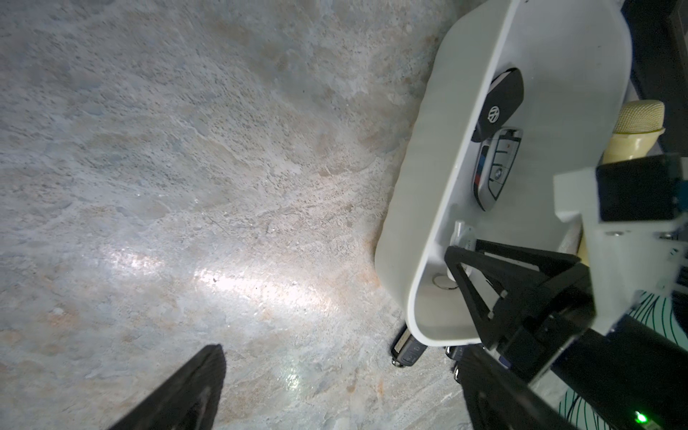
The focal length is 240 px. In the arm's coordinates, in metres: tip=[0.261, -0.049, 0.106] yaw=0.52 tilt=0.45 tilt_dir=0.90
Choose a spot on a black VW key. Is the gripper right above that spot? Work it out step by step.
Black VW key: pixel (500, 104)
Spot straight below the gripper: (286, 251)
Error right in the image: about 0.185 m
Error up in the image: about 0.100 m
Image right, in the arm's axes = (cos(yaw), sin(yaw)) = (cos(0.52), sin(0.52)) = (0.868, 0.497)
Image up, in the arm's axes = (-sin(yaw), cos(yaw)) = (-0.497, 0.868)
Move = error right * image right + error up * image up = 0.185 * (0.868, 0.497) + 0.100 * (-0.497, 0.868) = (0.111, 0.179) m
Goal = tip + move = (0.261, -0.049) + (0.111, 0.179) = (0.372, 0.130) m
Distance to move = sqrt(0.111^2 + 0.179^2) = 0.211 m
Lined up (within 0.02 m)? 0.211 >= 0.02, so no
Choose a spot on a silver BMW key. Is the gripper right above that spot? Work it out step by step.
Silver BMW key: pixel (495, 167)
Spot straight below the gripper: (286, 251)
Error right in the image: about 0.199 m
Error up in the image: about 0.050 m
Image right, in the arm's axes = (cos(yaw), sin(yaw)) = (cos(0.52), sin(0.52)) = (0.868, 0.497)
Image up, in the arm's axes = (-sin(yaw), cos(yaw)) = (-0.497, 0.868)
Move = error right * image right + error up * image up = 0.199 * (0.868, 0.497) + 0.050 * (-0.497, 0.868) = (0.148, 0.142) m
Goal = tip + move = (0.261, -0.049) + (0.148, 0.142) = (0.409, 0.093) m
Distance to move = sqrt(0.148^2 + 0.142^2) = 0.205 m
Lined up (within 0.02 m)? 0.205 >= 0.02, so no
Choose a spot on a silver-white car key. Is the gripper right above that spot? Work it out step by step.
Silver-white car key: pixel (459, 232)
Spot straight below the gripper: (286, 251)
Error right in the image: about 0.166 m
Error up in the image: about -0.008 m, ignoring height (the point only appears above the landing spot because of the viewpoint)
Image right, in the arm's axes = (cos(yaw), sin(yaw)) = (cos(0.52), sin(0.52)) = (0.868, 0.497)
Image up, in the arm's axes = (-sin(yaw), cos(yaw)) = (-0.497, 0.868)
Move = error right * image right + error up * image up = 0.166 * (0.868, 0.497) + (-0.008) * (-0.497, 0.868) = (0.148, 0.076) m
Goal = tip + move = (0.261, -0.049) + (0.148, 0.076) = (0.409, 0.027) m
Distance to move = sqrt(0.148^2 + 0.076^2) = 0.166 m
Lined up (within 0.02 m)? 0.166 >= 0.02, so no
